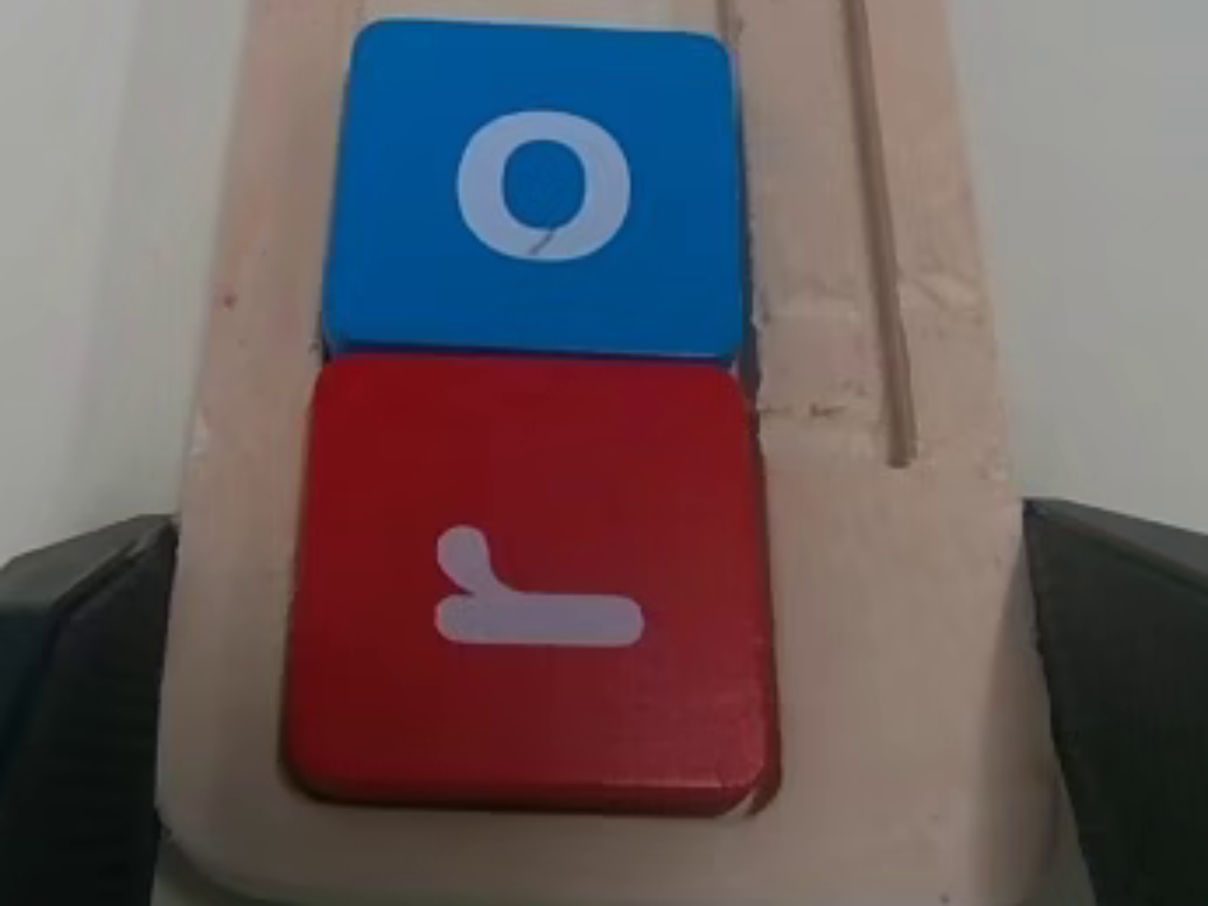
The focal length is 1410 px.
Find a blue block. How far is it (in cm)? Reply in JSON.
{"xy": [540, 176], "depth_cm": 10.2}
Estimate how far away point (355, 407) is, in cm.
9.4
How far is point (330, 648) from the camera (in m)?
0.087
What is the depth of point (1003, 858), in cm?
8.9
